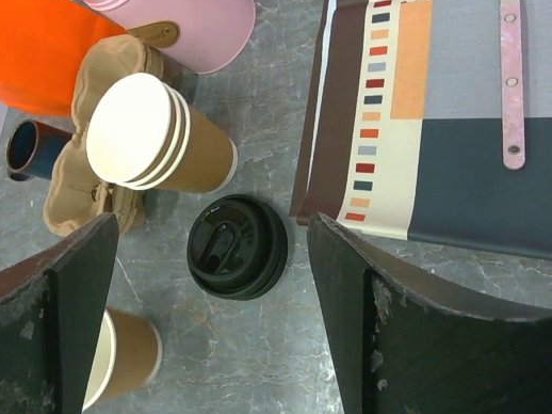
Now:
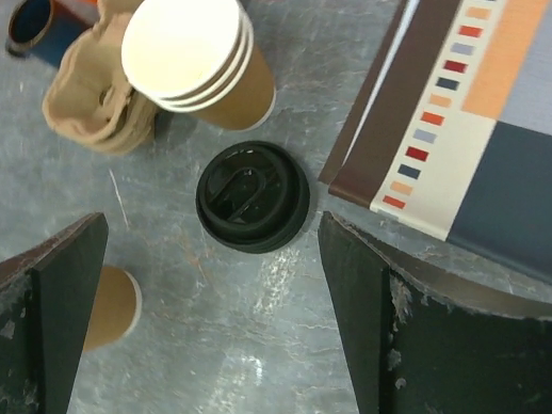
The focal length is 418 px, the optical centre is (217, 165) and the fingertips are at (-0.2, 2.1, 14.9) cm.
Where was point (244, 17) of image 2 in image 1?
[174, 95]
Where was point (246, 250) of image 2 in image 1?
[242, 297]
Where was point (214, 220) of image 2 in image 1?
[204, 277]
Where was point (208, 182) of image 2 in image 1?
[193, 244]
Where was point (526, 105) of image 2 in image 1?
[442, 98]
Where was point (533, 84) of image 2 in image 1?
[442, 80]
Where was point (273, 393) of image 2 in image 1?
out of view
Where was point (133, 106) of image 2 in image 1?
[116, 194]
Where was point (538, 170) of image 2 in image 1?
[469, 152]
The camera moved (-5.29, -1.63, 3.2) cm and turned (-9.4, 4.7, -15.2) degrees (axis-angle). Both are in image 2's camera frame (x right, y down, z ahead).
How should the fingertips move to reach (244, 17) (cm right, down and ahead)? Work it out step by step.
In image 1: (174, 95)
Lens distortion: small
With the camera's turn undone = (174, 95) rotated by (9.4, -4.7, 15.2) degrees = (167, 7)
Parallax in x = 167 − 244 = -77 px
Pixels from centre = 167 − 217 = -50 px
Depth = (focal length × move right − pixels from centre × move ahead) / parallax = (418 × (-5.29) − (-50) × 3.2) / (-77) = (-2211.22 − (-160)) / (-77) = -2051.22 / (-77) = 26.6 cm
Right of the camera = (x − centre x) × depth / focal length = (244 − 217) × 26.6 / 418 = 1.7 cm
Down from the camera = (y − centre y) × depth / focal length = (17 − 165) × 26.6 / 418 = -9.4 cm
From the fingertips = (right, down, depth) − fingertips = (1.7, -9.4, 26.6) − (-0.2, 2.1, 14.9) = (1.9, -11.5, 11.7) cm
Between the fingers? no
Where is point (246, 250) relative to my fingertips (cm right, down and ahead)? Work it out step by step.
In image 1: (242, 297)
Lens distortion: small
With the camera's turn undone = (242, 297) rotated by (9.4, -4.7, 15.2) degrees = (182, 223)
Parallax in x = 182 − 246 = -64 px
Pixels from centre = 182 − 217 = -35 px
Depth = (focal length × move right − pixels from centre × move ahead) / parallax = (418 × (-5.29) − (-35) × 3.2) / (-64) = (-2211.22 − (-112)) / (-64) = -2099.22 / (-64) = 32.8 cm
Right of the camera = (x − centre x) × depth / focal length = (246 − 217) × 32.8 / 418 = 2.3 cm
Down from the camera = (y − centre y) × depth / focal length = (250 − 165) × 32.8 / 418 = 6.7 cm
From the fingertips = (right, down, depth) − fingertips = (2.3, 6.7, 32.8) − (-0.2, 2.1, 14.9) = (2.5, 4.6, 17.9) cm
Between the fingers? no
